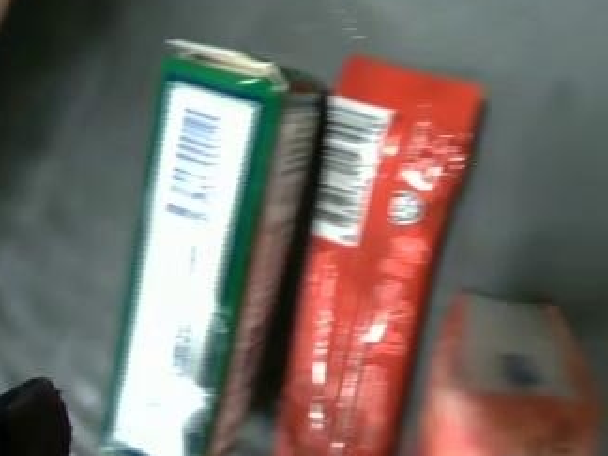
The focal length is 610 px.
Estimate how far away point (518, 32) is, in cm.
14.0
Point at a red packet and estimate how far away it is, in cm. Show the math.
Location: (402, 109)
Edges: (304, 289), (422, 319)
Size in pixels = √((422 − 304)² + (319 − 289)²) = 122 px
True size ≈ 3.0 cm
Distance = focal length × true size ÷ size in pixels = 610 × 3.0 ÷ 122 = 15.0 cm
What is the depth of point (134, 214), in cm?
16.6
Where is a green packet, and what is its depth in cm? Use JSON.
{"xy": [235, 119], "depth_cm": 12.1}
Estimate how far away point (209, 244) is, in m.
0.127
